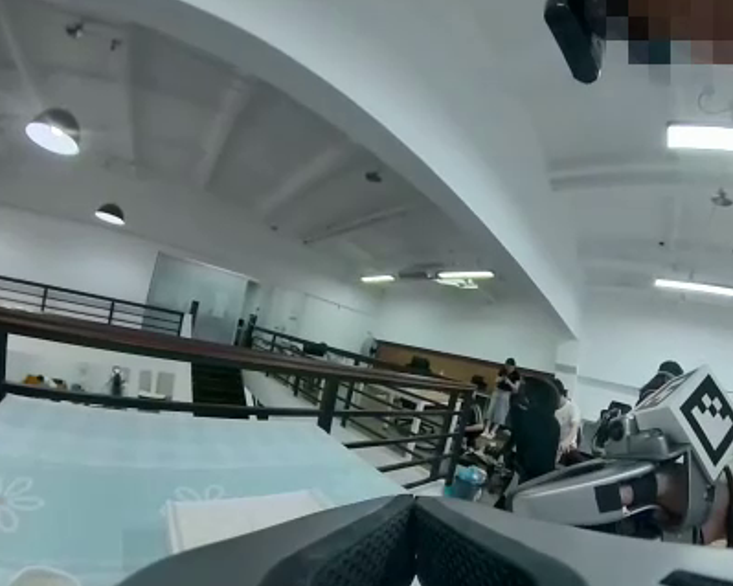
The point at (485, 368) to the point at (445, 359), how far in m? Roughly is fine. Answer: about 0.9 m
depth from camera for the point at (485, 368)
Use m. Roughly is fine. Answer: about 5.1 m
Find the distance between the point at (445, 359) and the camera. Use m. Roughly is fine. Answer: about 5.7 m
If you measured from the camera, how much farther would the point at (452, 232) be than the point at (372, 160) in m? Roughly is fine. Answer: about 0.9 m
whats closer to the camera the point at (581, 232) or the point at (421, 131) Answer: the point at (421, 131)
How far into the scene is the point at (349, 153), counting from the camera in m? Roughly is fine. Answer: about 3.8 m
